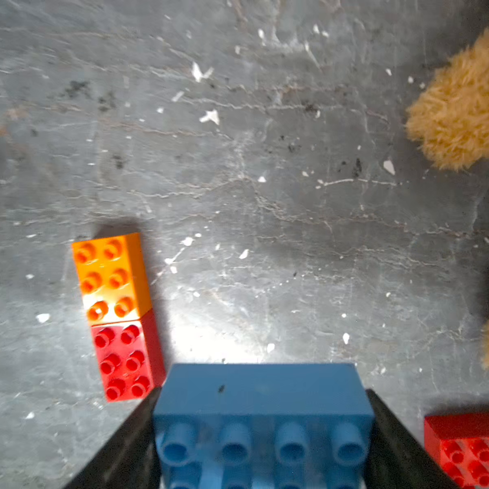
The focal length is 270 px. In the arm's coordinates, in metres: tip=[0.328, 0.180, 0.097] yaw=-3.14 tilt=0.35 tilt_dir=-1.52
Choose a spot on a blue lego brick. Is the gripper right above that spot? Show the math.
Blue lego brick: pixel (261, 427)
Going straight down, the gripper lands at: (268, 401)
Error right in the picture ≈ -0.002 m
Error up in the picture ≈ 0.008 m, after correcting for the viewing angle (in raw pixels, the point is below the landing spot)
Picture right, in the arm's axes = (cos(yaw), sin(yaw)) = (cos(-3.14), sin(-3.14)) = (-1.000, -0.002)
Picture up, in the arm's axes = (-sin(yaw), cos(yaw)) = (0.002, -1.000)
Move = error right × picture right + error up × picture up = -0.002 × (-1.000, -0.002) + 0.008 × (0.002, -1.000) = (0.002, -0.008) m
New position = tip + move = (0.328, 0.180) + (0.002, -0.008) = (0.330, 0.172) m
Length of the move = √(0.002² + (-0.008)²) = 0.008 m
Lined up (within 0.02 m)? 0.008 < 0.02, so yes
